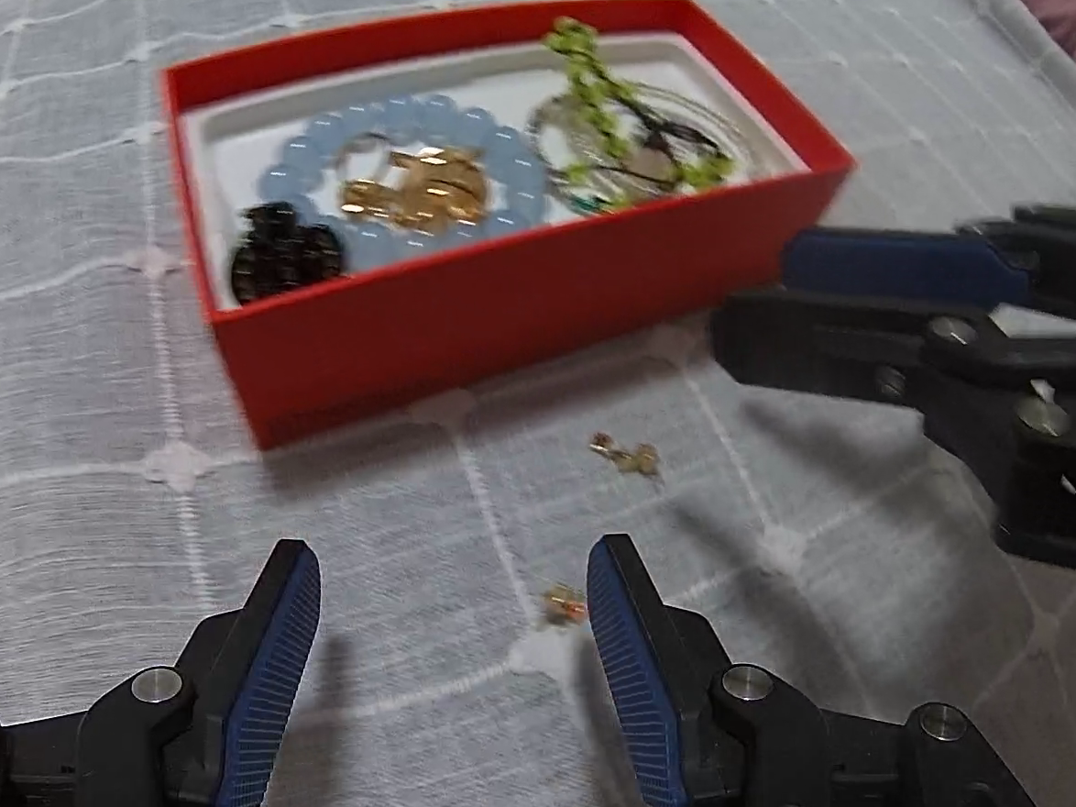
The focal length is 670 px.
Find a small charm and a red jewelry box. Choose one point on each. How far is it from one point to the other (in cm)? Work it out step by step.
Small charm: pixel (283, 254), depth ≈ 13.5 cm
Red jewelry box: pixel (345, 349), depth ≈ 14.8 cm
Gap in the image plane ≈ 2.2 cm
Depth gap = 14.8 − 13.5 = 1.3 cm
Straight-line distance = √(gap in the image plane² + depth gap²) = √(2.2² + 1.3²) = 2.6 cm
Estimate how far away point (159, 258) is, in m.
0.20
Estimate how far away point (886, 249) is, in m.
0.13
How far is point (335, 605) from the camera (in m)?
0.15
